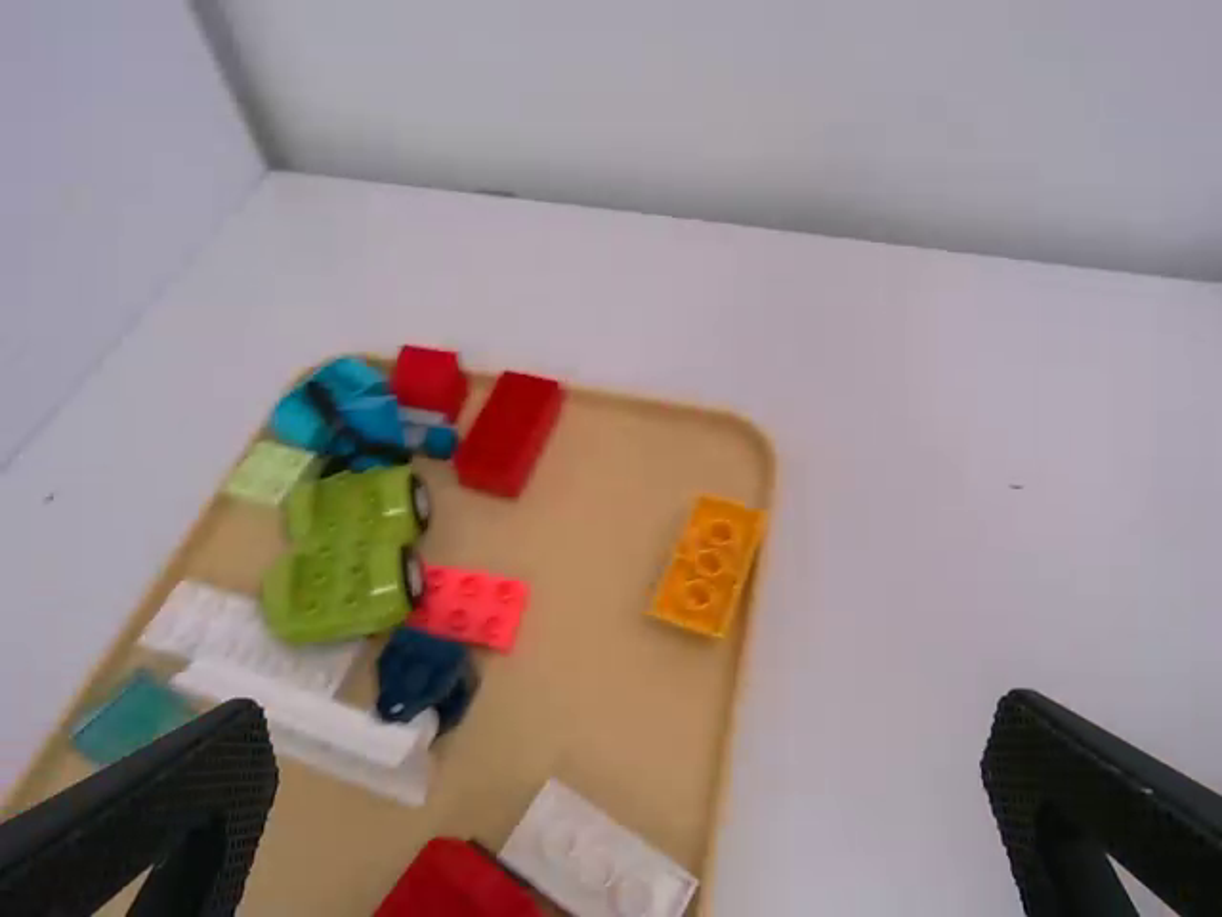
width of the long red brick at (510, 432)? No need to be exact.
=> That'd be about 4cm.
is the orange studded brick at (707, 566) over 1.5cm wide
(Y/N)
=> Y
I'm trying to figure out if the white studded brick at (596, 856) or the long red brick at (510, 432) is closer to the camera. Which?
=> The white studded brick is in front.
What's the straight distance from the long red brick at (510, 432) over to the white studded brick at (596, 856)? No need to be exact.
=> It's about 19cm.
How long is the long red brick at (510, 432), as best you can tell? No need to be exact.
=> Estimated 7cm.
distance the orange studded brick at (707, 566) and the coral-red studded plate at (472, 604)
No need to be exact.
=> 10cm
